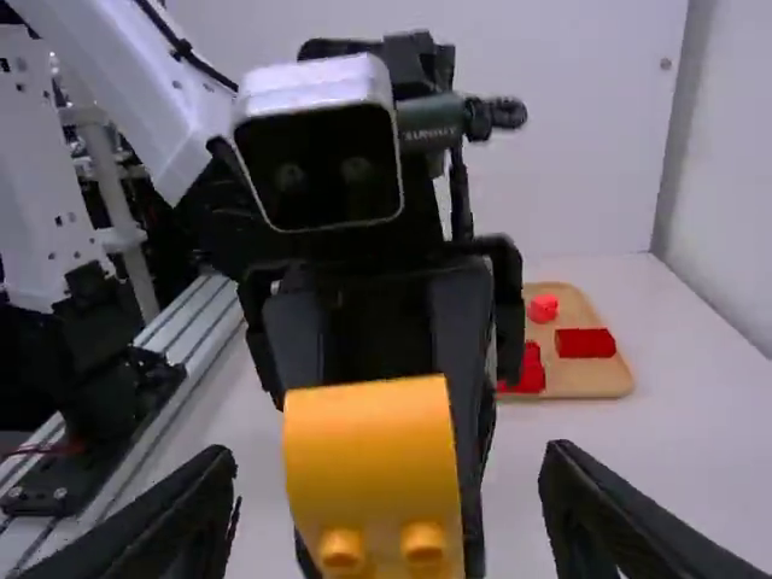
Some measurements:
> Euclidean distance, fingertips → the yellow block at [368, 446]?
about 1.3 centimeters
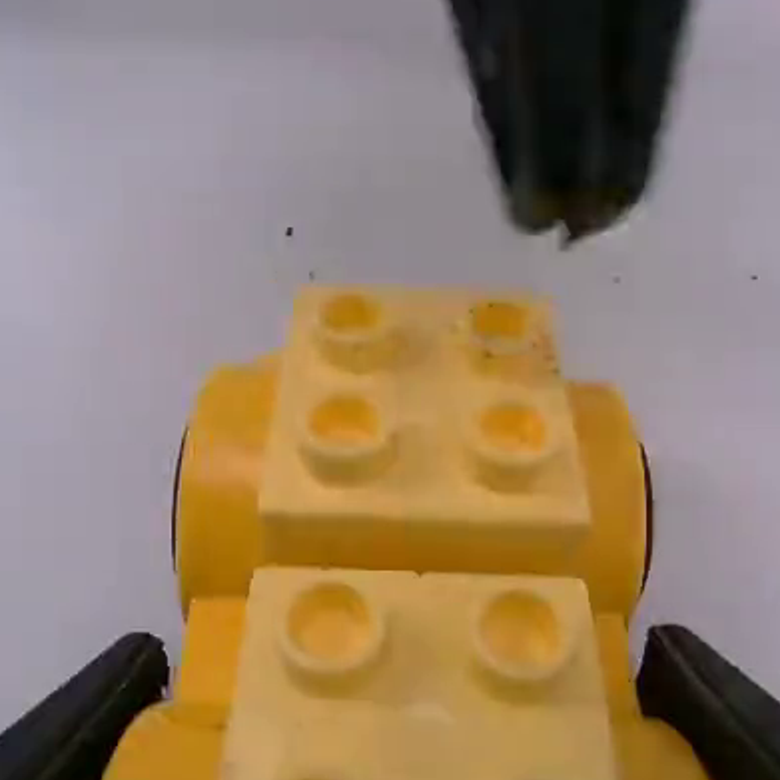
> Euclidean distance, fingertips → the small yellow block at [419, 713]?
about 3.2 centimeters
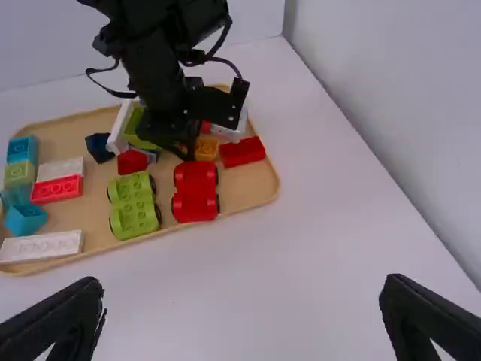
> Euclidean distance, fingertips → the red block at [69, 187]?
about 40.1 centimeters
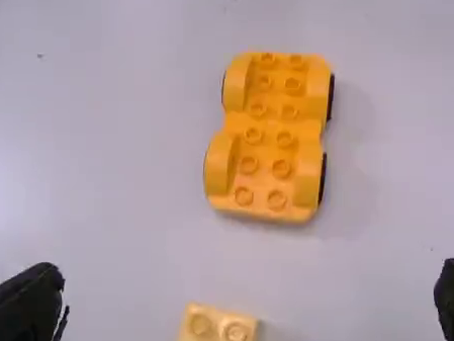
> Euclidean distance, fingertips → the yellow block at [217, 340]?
about 9.2 centimeters
